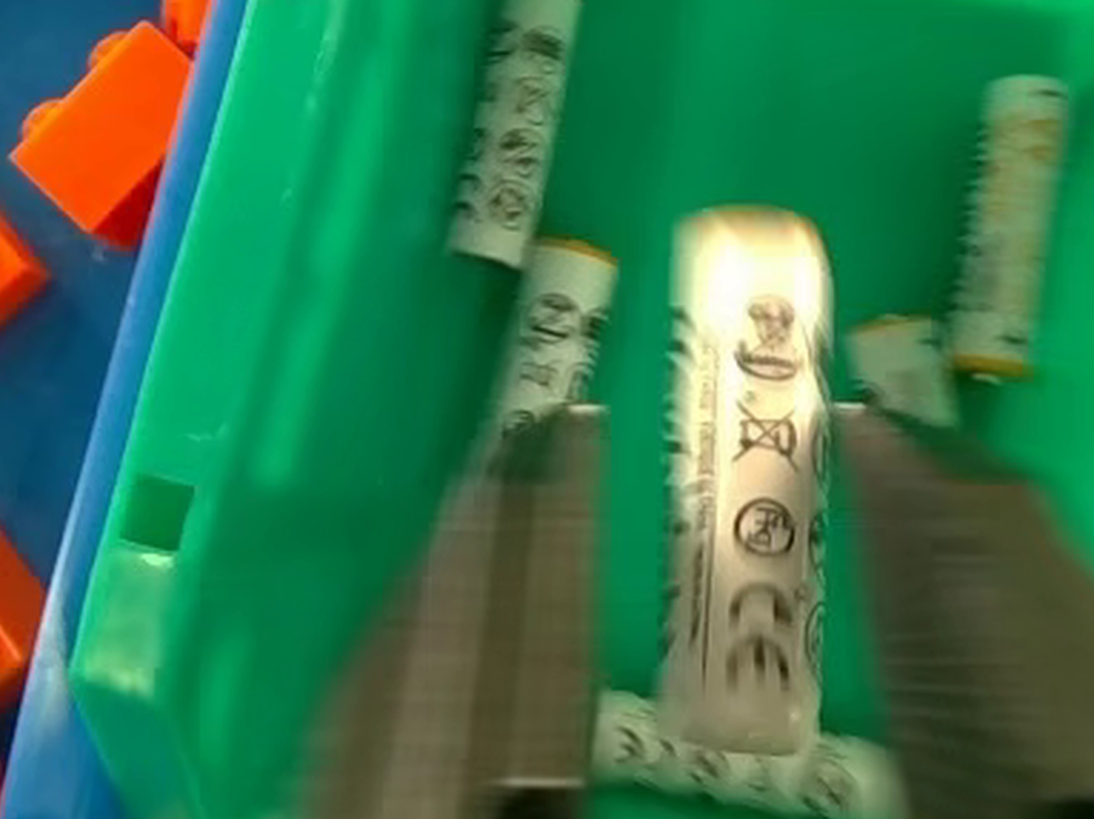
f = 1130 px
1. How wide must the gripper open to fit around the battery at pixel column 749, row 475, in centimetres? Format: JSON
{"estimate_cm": 1.3}
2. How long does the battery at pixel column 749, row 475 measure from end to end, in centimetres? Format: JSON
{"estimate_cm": 5.0}
